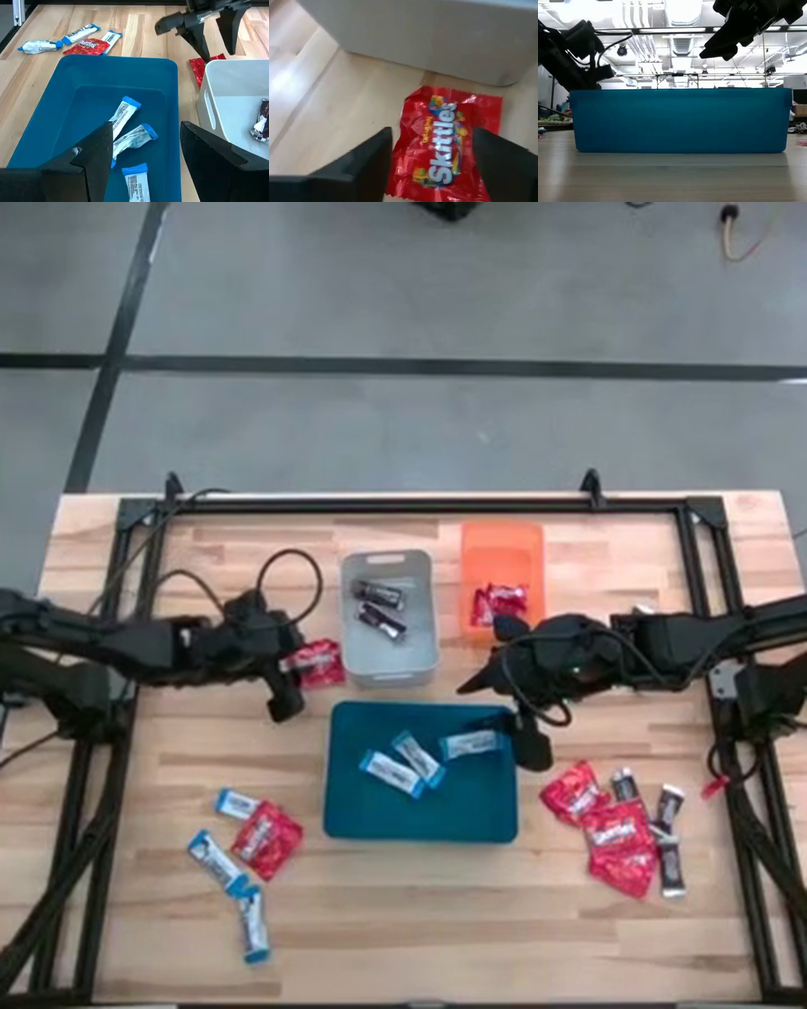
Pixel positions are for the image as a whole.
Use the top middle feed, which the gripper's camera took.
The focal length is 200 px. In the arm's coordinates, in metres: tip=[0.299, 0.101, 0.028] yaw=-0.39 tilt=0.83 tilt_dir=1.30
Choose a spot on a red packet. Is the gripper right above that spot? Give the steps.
Red packet: at (446, 144)
Going straight down, the gripper lands at: (435, 146)
Offset right in the image ≈ 0.008 m
Offset up in the image ≈ 0.002 m
Image right, in the arm's axes = (cos(yaw), sin(yaw)) = (cos(-0.39), sin(-0.39)) = (0.925, -0.380)
Image up, in the arm's axes = (-sin(yaw), cos(yaw)) = (0.380, 0.925)
Move = offset right · image right + offset up · image up = 0.008 · (0.925, -0.380) + 0.002 · (0.380, 0.925) = (0.008, -0.001) m
New position = tip + move = (0.299, 0.101) + (0.008, -0.001) = (0.307, 0.100) m
Distance to move = √(0.008² + (-0.001)²) = 0.008 m
Lined up (within 0.02 m)? 0.008 < 0.02, so yes
